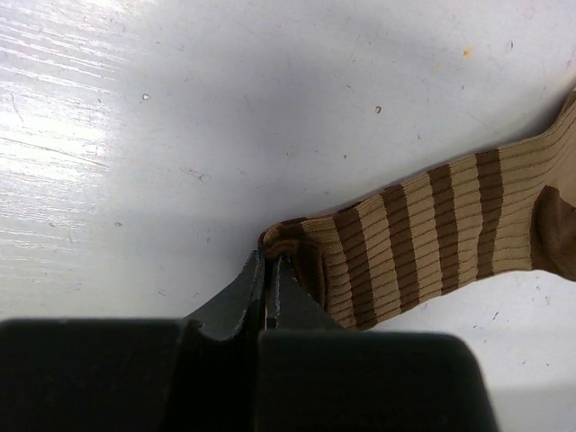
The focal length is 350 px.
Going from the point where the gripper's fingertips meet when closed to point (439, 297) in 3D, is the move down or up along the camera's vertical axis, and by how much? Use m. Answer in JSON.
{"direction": "down", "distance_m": 0.029}

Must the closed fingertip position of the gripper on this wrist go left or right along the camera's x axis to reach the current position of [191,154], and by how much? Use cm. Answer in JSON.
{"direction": "left", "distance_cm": 2.9}

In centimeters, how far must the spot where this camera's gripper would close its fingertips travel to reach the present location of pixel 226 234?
2.2

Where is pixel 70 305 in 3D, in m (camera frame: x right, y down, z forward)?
(-0.088, 0.036, 0.142)

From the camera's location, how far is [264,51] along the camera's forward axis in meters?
0.121

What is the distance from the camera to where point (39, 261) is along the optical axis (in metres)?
0.131

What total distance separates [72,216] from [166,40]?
7.0 centimetres

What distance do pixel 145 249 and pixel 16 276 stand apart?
4.7 centimetres

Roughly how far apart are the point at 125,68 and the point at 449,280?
0.179 meters

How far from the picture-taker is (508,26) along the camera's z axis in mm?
142

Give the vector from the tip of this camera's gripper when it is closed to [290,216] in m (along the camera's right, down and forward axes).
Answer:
(0.007, -0.018, 0.004)

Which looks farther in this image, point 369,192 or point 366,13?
point 369,192

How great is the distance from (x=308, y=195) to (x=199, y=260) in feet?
0.177

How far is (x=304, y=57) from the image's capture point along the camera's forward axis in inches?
4.93

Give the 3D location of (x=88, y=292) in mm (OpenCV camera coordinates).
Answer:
(-80, 30, 142)

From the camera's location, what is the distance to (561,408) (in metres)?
0.325

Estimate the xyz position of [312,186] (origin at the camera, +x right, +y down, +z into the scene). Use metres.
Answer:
(0.011, -0.013, 0.149)

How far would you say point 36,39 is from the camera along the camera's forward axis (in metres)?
0.102

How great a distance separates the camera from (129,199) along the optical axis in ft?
0.427

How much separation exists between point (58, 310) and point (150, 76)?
0.100 m

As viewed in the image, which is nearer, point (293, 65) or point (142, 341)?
point (142, 341)

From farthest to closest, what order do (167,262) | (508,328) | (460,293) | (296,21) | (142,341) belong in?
(508,328), (460,293), (167,262), (296,21), (142,341)

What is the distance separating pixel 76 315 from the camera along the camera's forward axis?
14.5cm

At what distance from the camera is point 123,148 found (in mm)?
122

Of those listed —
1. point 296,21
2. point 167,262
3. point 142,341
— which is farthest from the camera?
point 167,262

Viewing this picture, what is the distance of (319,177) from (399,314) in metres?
0.103
